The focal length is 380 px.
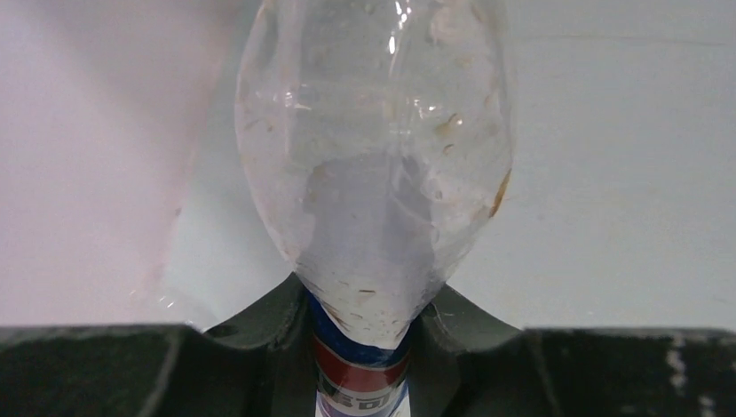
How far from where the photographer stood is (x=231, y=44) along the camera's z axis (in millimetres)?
606

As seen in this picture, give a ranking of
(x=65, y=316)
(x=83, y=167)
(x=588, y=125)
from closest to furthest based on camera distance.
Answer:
1. (x=588, y=125)
2. (x=83, y=167)
3. (x=65, y=316)

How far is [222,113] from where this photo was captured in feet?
1.944

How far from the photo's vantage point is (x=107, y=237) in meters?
0.595

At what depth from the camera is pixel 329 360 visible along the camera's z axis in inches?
3.89

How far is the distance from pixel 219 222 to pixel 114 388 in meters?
0.559

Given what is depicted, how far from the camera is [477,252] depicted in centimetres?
30.6

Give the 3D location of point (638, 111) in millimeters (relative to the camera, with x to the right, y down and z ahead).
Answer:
(179, -64, 248)

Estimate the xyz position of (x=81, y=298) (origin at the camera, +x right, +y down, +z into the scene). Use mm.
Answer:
(-448, 140, 595)

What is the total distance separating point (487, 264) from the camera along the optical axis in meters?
0.299

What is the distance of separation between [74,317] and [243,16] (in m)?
0.540

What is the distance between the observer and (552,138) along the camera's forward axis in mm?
280

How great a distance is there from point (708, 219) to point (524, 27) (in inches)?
7.45

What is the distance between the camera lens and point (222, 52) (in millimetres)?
622

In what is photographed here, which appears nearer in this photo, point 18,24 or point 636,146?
point 636,146

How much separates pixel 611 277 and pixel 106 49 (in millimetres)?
643

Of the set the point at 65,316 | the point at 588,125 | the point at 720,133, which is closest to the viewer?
the point at 720,133

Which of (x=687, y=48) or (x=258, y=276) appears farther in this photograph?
(x=258, y=276)

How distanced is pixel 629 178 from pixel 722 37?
0.313 feet

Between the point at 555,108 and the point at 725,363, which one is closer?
the point at 725,363

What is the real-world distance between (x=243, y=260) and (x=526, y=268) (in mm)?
360

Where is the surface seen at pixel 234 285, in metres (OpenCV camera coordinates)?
(-0.178, 0.103, 0.511)

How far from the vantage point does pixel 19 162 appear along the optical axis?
0.496 meters
